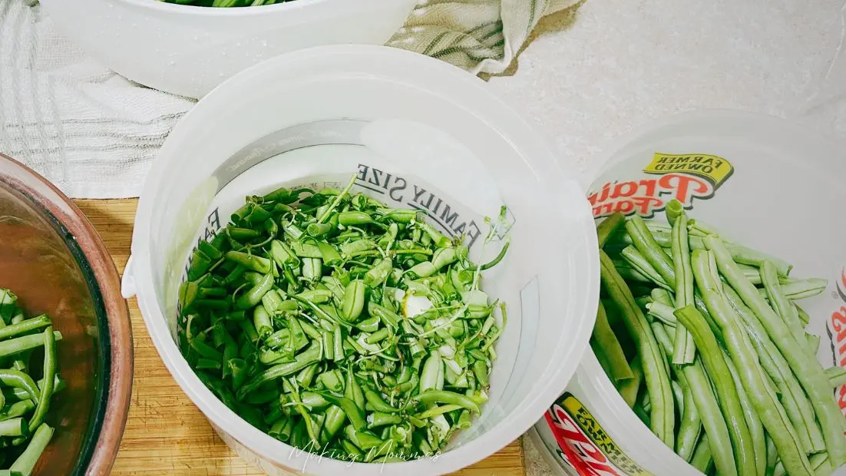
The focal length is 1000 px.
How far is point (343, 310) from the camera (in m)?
0.53
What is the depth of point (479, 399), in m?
0.51
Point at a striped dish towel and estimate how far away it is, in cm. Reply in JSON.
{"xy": [130, 122], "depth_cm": 64.3}
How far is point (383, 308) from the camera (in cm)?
53.3
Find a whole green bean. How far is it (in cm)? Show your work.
Location: (646, 349)
Opposite edges: (599, 251), (675, 441)
Span in pixels = √((675 − 599)² + (441 − 251)²) = 205 px
Actual span ≈ 10.9 cm
Depth = focal length × actual span / span in pixels = 1000 × 10.9 / 205 = 53.2 cm
